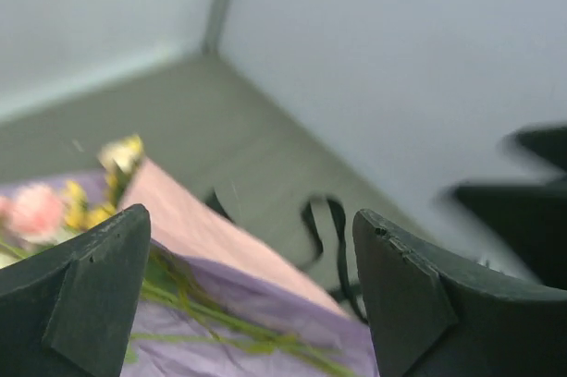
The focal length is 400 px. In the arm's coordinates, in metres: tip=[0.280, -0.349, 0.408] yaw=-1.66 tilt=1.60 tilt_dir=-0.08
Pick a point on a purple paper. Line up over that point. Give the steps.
Purple paper: pixel (190, 365)
Going straight down, the gripper lands: below the image
Error right in the image: about 0.040 m
Error up in the image: about 0.056 m
Image right, in the arm's axes = (cos(yaw), sin(yaw)) = (cos(-1.66), sin(-1.66)) = (-0.089, -0.996)
Image up, in the arm's axes = (-sin(yaw), cos(yaw)) = (0.996, -0.089)
Move = error right * image right + error up * image up = 0.040 * (-0.089, -0.996) + 0.056 * (0.996, -0.089) = (0.052, -0.045) m
New position = tip + move = (0.280, -0.349) + (0.052, -0.045) = (0.332, -0.394) m
Length of the move = sqrt(0.052^2 + (-0.045)^2) = 0.069 m
Already lined up (within 0.02 m)? 0.069 >= 0.02, so no
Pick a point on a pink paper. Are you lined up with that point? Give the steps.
Pink paper: pixel (192, 231)
Going straight down, the gripper lands: below the image
Error right in the image: about 0.017 m
Error up in the image: about 0.199 m
Image right, in the arm's axes = (cos(yaw), sin(yaw)) = (cos(-1.66), sin(-1.66)) = (-0.089, -0.996)
Image up, in the arm's axes = (-sin(yaw), cos(yaw)) = (0.996, -0.089)
Move = error right * image right + error up * image up = 0.017 * (-0.089, -0.996) + 0.199 * (0.996, -0.089) = (0.197, -0.035) m
New position = tip + move = (0.280, -0.349) + (0.197, -0.035) = (0.477, -0.384) m
Length of the move = sqrt(0.197^2 + (-0.035)^2) = 0.200 m
Lined up (within 0.02 m)? 0.200 >= 0.02, so no
